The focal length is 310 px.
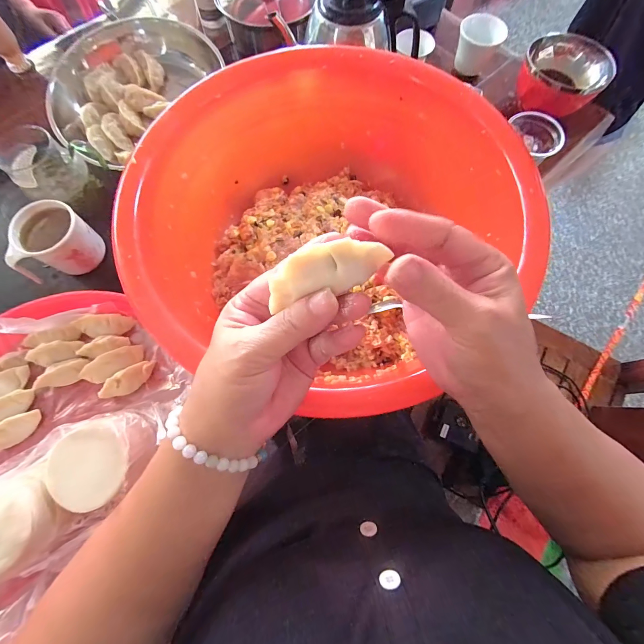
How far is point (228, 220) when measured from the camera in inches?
16.89

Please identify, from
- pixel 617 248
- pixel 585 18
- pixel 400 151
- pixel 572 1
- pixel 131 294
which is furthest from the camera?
pixel 572 1

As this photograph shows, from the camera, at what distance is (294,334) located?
0.541ft

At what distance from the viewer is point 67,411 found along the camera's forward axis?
359 mm

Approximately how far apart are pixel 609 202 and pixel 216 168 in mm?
1686

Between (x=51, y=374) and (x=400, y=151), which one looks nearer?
(x=51, y=374)

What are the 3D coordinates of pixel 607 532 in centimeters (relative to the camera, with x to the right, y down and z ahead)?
(20.4, 15.1, 22.0)

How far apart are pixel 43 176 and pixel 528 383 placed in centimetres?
59.1

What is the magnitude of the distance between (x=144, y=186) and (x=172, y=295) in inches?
4.61

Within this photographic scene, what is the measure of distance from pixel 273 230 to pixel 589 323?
1.32 metres

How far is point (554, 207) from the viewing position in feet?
4.29

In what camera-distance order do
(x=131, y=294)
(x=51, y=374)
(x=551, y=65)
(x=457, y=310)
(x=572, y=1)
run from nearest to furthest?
1. (x=457, y=310)
2. (x=131, y=294)
3. (x=51, y=374)
4. (x=551, y=65)
5. (x=572, y=1)

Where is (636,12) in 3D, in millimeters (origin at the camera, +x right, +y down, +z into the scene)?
(727, -715, 707)

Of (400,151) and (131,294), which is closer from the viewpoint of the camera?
(131,294)

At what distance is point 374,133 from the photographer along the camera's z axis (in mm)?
413

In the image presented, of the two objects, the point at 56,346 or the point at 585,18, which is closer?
the point at 56,346

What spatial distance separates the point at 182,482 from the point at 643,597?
1.046 feet

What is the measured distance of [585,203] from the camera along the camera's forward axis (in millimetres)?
1313

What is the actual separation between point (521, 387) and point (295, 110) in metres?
0.41

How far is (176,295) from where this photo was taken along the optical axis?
30.5 centimetres

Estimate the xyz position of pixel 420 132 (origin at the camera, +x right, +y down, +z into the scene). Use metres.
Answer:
(0.122, -0.236, 0.382)

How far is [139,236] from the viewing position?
29.0 centimetres

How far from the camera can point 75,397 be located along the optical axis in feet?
1.21
